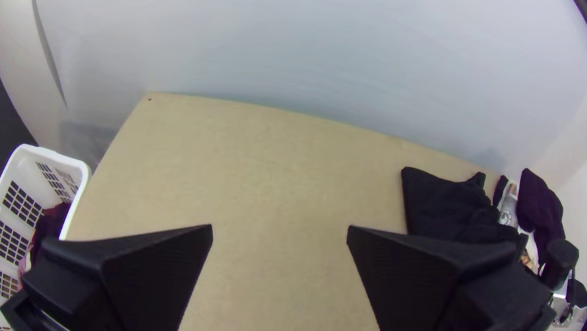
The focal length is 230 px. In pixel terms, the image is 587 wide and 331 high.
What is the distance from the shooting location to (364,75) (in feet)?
1.410

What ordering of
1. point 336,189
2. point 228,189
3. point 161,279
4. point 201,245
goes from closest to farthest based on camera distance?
point 161,279, point 201,245, point 228,189, point 336,189

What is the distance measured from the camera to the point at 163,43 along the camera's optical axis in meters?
0.357

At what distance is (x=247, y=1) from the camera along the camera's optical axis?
0.312 meters

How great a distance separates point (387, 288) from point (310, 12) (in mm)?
406

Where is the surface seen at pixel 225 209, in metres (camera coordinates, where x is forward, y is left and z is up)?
(0.325, 0.101, -0.065)

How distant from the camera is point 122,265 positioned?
1.64 inches

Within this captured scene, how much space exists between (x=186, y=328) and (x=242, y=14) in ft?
1.617

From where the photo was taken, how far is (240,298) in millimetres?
254

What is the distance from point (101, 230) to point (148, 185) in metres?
0.113

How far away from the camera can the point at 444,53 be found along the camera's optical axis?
0.356 m

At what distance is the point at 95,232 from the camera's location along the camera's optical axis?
245mm

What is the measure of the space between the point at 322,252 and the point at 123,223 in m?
0.308

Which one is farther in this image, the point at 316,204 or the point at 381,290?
the point at 316,204

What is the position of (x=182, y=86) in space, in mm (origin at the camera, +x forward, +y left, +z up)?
(444, 245, 180)

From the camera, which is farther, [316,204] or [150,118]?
[150,118]

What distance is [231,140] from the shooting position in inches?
15.89

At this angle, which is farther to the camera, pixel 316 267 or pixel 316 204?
pixel 316 204

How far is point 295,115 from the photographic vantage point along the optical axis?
1.558 ft

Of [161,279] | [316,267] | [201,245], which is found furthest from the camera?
[316,267]

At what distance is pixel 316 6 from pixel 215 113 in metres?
0.286

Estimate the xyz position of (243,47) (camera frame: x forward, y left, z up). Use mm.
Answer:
(385, 93, 226)

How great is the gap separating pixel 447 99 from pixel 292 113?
0.384 m
